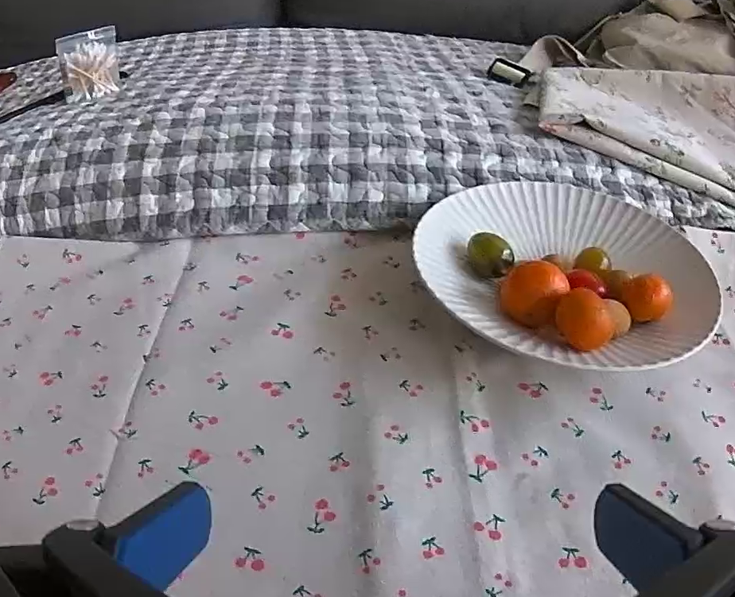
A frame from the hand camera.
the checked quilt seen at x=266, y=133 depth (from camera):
485 millimetres
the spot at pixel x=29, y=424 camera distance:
315 millimetres
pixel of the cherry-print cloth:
x=330, y=420
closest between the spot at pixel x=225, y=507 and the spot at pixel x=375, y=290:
the spot at pixel x=225, y=507
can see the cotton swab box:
yes
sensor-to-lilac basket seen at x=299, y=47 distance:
not in this picture
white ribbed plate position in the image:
x=663, y=237
